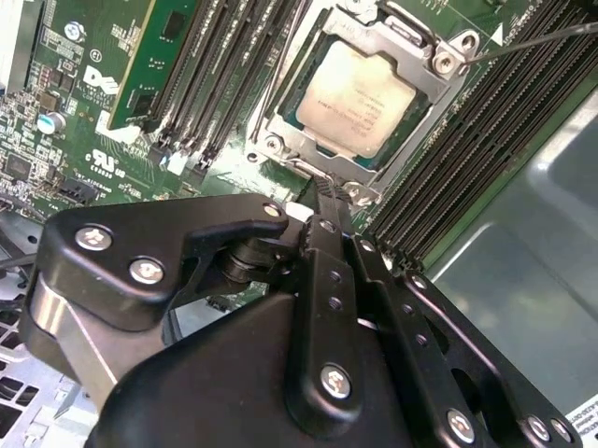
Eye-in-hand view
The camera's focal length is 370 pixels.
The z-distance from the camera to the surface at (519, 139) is 7 inches.
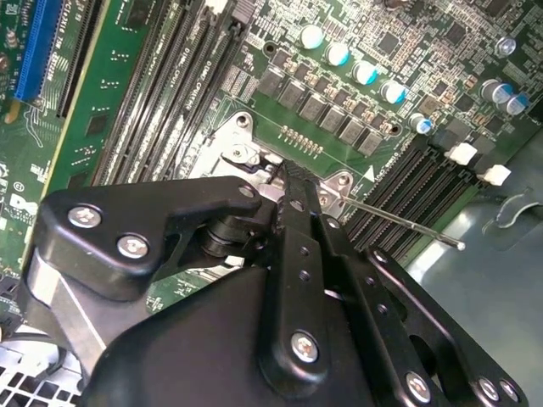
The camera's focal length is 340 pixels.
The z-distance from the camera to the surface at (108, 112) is 5 inches.
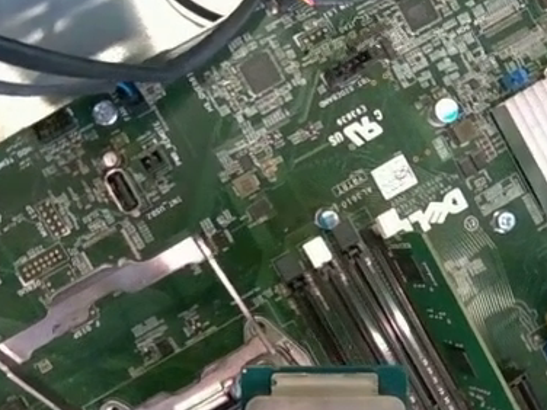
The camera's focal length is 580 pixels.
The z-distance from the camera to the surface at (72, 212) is 8 inches.
